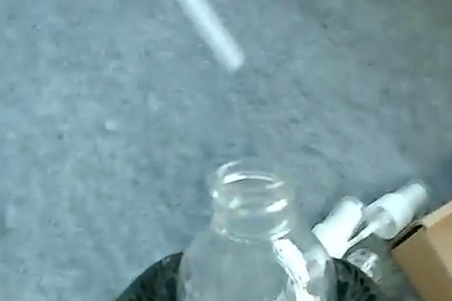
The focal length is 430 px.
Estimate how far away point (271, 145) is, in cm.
27.4
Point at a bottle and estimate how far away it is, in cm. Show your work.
Location: (225, 283)
Endpoints: (179, 286), (335, 286)
Size in pixels = 335 - 179 = 156 px
Physical size ≈ 4.3 cm
Distance from the camera = focal length · physical size / size in pixels = 430 · 4.3 / 156 = 11.9 cm
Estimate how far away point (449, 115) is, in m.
0.309
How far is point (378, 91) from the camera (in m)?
0.309
